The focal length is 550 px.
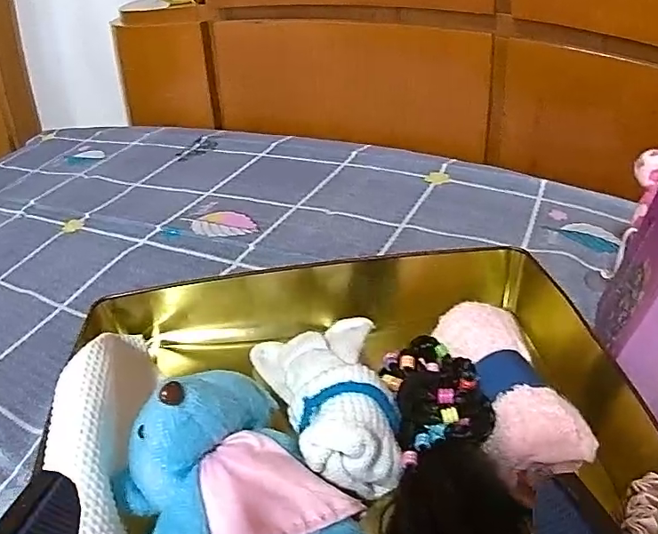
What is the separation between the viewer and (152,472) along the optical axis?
210 mm

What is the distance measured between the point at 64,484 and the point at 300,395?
15.8cm

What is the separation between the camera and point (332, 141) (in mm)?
648

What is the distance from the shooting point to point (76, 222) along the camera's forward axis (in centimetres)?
52.0

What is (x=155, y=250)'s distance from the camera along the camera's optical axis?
45.9 centimetres

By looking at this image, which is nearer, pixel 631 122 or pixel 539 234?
pixel 539 234

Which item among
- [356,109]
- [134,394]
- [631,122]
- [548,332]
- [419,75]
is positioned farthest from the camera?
[356,109]

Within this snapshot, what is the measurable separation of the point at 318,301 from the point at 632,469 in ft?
0.68

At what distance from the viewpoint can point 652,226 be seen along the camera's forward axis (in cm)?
27.9

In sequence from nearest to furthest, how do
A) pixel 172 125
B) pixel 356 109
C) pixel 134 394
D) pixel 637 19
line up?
pixel 134 394, pixel 637 19, pixel 356 109, pixel 172 125

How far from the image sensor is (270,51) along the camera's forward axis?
0.66 metres

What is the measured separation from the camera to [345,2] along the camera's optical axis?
22.96 inches

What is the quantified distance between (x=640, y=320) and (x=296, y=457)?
0.580ft

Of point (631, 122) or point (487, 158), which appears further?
point (487, 158)

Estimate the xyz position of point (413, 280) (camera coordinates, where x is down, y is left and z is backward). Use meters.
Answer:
(0.008, -0.053, -0.340)

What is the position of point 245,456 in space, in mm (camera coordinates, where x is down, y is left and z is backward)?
(77, 34, -211)

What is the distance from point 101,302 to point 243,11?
0.50m

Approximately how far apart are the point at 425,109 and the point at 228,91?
284mm

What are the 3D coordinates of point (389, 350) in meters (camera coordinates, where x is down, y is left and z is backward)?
(0.051, -0.038, -0.333)

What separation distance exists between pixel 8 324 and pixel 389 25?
492mm

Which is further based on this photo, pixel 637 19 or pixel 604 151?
pixel 604 151

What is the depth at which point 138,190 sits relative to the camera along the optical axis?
22.55 inches

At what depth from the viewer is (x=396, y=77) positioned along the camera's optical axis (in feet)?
1.98
